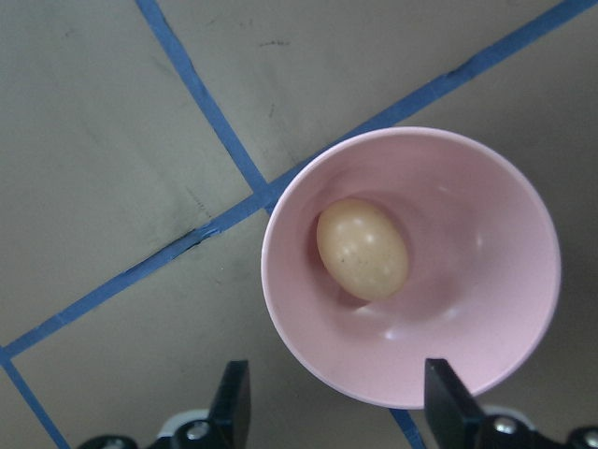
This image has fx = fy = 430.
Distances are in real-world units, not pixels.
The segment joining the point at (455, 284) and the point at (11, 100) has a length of twelve inches.
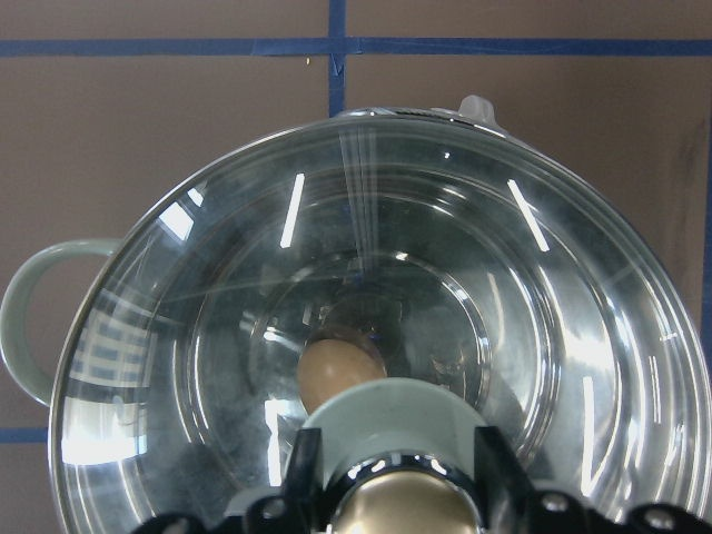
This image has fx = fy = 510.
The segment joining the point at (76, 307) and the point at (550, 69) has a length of thirteen inches.
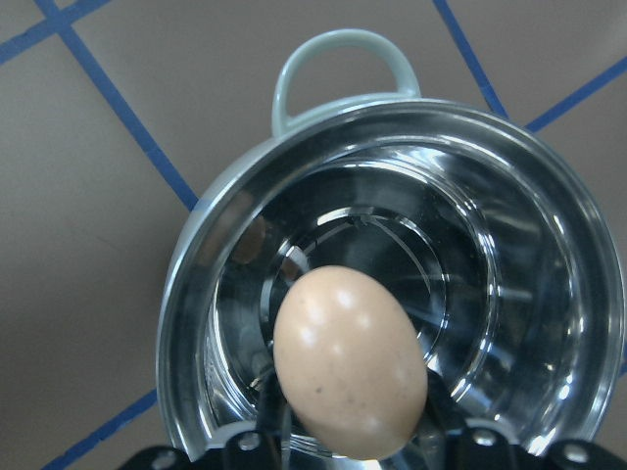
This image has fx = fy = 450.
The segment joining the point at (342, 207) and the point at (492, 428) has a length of eight inches.
